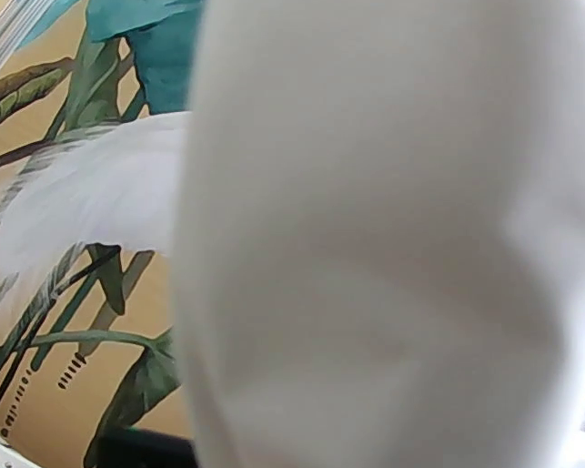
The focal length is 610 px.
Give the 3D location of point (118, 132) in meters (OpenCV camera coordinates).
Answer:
(-0.218, -0.129, 0.732)

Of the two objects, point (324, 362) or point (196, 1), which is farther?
point (196, 1)

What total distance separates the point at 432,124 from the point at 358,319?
0.050ft

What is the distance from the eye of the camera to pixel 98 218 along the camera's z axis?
730 millimetres

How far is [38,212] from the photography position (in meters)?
0.731

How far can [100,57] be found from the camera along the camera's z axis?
0.733 m

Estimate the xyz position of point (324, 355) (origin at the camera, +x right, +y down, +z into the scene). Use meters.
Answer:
(0.002, 0.009, 0.046)

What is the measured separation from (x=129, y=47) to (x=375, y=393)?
2.512ft

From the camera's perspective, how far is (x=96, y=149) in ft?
2.401

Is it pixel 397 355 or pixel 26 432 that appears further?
pixel 26 432

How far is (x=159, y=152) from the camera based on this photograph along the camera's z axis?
0.732 metres

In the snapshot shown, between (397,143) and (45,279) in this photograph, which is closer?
(397,143)

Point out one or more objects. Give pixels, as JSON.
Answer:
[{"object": "paper napkin", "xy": [400, 253]}]

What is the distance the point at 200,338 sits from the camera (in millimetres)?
50

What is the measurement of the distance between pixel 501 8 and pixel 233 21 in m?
0.021

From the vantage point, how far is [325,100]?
0.045 m

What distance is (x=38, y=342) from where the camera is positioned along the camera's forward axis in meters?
0.728

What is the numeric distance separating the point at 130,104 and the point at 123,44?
0.083m
